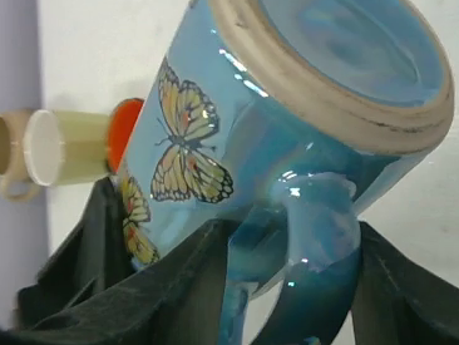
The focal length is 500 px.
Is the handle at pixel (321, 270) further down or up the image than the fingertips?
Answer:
The handle at pixel (321, 270) is further down in the image.
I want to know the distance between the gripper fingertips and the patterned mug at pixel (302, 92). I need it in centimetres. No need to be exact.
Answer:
Looks like 5 centimetres.
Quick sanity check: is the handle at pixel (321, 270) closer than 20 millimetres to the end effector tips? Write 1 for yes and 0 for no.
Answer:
0
